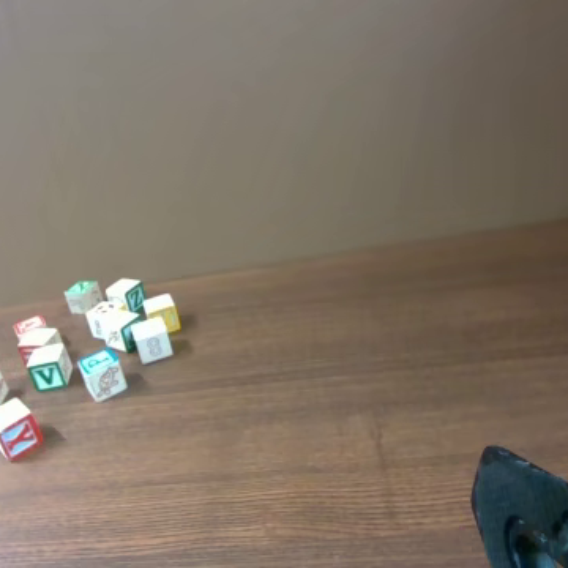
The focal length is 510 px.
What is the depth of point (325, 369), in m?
0.421
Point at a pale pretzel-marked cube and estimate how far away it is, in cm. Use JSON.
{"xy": [149, 330], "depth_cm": 47.7}
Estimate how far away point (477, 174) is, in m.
0.582
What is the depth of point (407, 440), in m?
0.335
